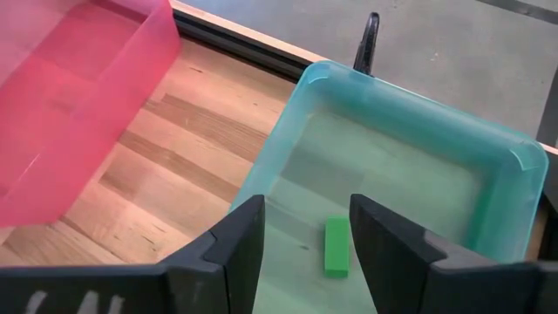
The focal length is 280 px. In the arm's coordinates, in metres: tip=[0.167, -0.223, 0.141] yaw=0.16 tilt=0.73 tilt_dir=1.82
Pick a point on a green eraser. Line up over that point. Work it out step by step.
Green eraser: at (336, 247)
Going straight down, the gripper lands at: (310, 241)
Gap right in the picture ~ 0.021 m
Gap up in the picture ~ -0.005 m
Picture right, in the arm's axes = (cos(yaw), sin(yaw)) = (cos(0.16), sin(0.16)) = (0.987, 0.159)
Picture up, in the arm's axes = (-sin(yaw), cos(yaw)) = (-0.159, 0.987)
Move = gap right * picture right + gap up * picture up = 0.021 * (0.987, 0.159) + (-0.005) * (-0.159, 0.987) = (0.022, -0.002) m
Target = tip + move = (0.167, -0.223) + (0.022, -0.002) = (0.189, -0.225) m
Length of the move = sqrt(0.022**2 + (-0.002)**2) = 0.022 m
Lined up already (within 0.02 m)? 0.022 >= 0.02, so no
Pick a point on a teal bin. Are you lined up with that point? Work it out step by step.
Teal bin: at (488, 157)
Going straight down, the gripper lands at: (310, 241)
Gap right in the picture ~ 0.157 m
Gap up in the picture ~ 0.067 m
Picture right, in the arm's axes = (cos(yaw), sin(yaw)) = (cos(0.16), sin(0.16)) = (0.987, 0.159)
Picture up, in the arm's axes = (-sin(yaw), cos(yaw)) = (-0.159, 0.987)
Move = gap right * picture right + gap up * picture up = 0.157 * (0.987, 0.159) + 0.067 * (-0.159, 0.987) = (0.144, 0.091) m
Target = tip + move = (0.167, -0.223) + (0.144, 0.091) = (0.311, -0.132) m
Length of the move = sqrt(0.144**2 + 0.091**2) = 0.170 m
Lined up (within 0.02 m)? 0.170 >= 0.02, so no
